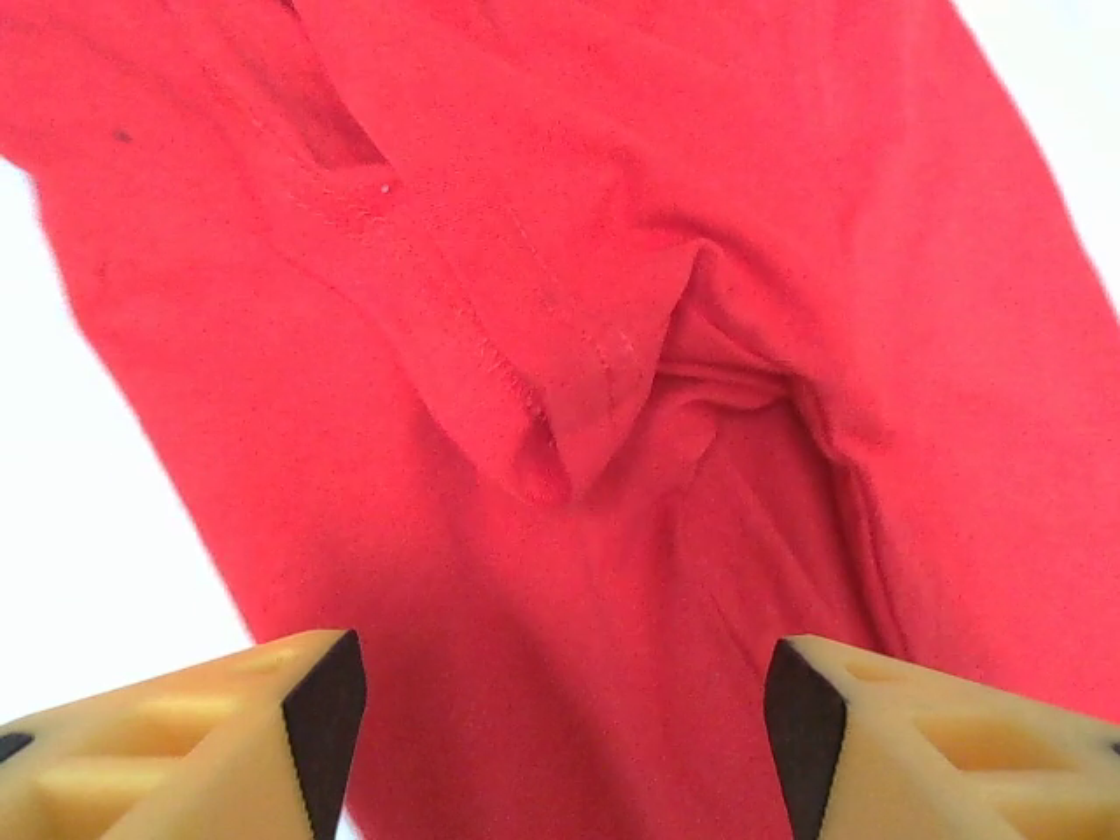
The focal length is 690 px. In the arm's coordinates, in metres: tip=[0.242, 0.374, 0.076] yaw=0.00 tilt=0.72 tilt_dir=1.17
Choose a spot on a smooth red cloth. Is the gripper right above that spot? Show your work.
Smooth red cloth: at (578, 350)
Spot straight below the gripper: (483, 627)
Error right in the image ~ 0.012 m
Error up in the image ~ 0.053 m
Image right, in the arm's axes = (cos(yaw), sin(yaw)) = (cos(0.00), sin(0.00)) = (1.000, 0.000)
Image up, in the arm's axes = (-sin(yaw), cos(yaw)) = (0.000, 1.000)
Move = error right * image right + error up * image up = 0.012 * (1.000, 0.000) + 0.053 * (0.000, 1.000) = (0.012, 0.053) m
New position = tip + move = (0.242, 0.374) + (0.012, 0.053) = (0.254, 0.427) m
Distance to move = sqrt(0.012**2 + 0.053**2) = 0.054 m
Lined up (within 0.02 m)? 0.054 >= 0.02, so no
